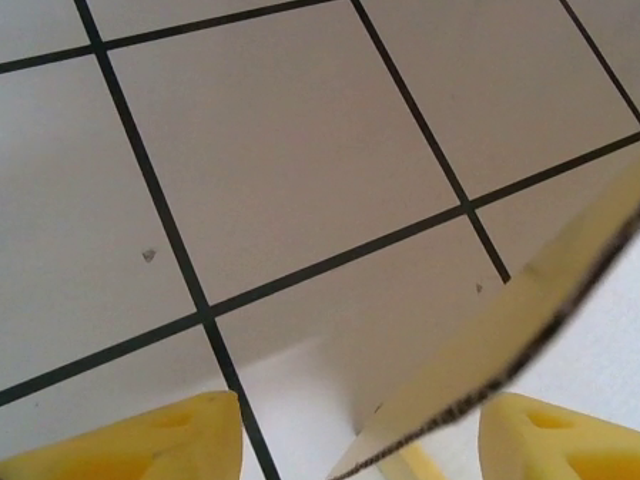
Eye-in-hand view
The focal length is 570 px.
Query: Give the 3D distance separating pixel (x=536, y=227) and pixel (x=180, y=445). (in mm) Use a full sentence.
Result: The estimated distance from pixel (x=180, y=445) to pixel (x=536, y=227) is 169 mm.
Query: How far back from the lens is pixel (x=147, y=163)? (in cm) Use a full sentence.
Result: Pixel (x=147, y=163) has a depth from the camera of 18.5 cm.
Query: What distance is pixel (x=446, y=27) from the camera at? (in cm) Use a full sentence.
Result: The camera is separated from pixel (x=446, y=27) by 23.0 cm.
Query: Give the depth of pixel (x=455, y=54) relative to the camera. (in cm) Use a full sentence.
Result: Pixel (x=455, y=54) sits 22.6 cm from the camera.
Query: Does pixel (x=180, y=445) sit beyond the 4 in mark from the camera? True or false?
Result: false
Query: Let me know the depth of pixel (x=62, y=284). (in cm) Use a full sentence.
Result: Measured from the camera, pixel (x=62, y=284) is 16.9 cm away.
